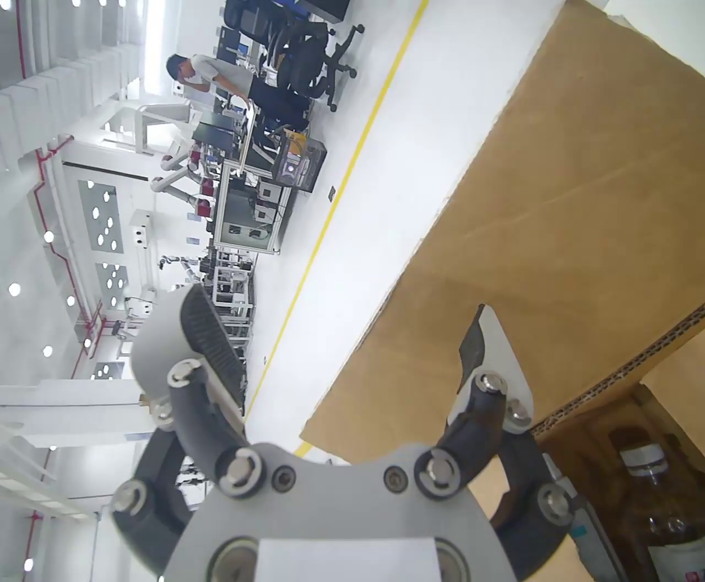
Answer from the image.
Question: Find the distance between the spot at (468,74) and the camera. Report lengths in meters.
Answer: about 1.1 m

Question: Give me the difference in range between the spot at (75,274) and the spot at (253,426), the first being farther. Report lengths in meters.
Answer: about 0.9 m

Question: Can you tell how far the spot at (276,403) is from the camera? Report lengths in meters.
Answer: about 3.2 m

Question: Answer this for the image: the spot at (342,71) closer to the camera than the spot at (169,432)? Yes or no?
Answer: no

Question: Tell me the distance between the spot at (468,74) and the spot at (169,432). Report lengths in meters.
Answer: about 1.6 m

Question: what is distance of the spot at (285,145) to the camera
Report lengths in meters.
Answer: about 2.4 m

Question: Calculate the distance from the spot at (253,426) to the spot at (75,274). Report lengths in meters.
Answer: about 4.8 m

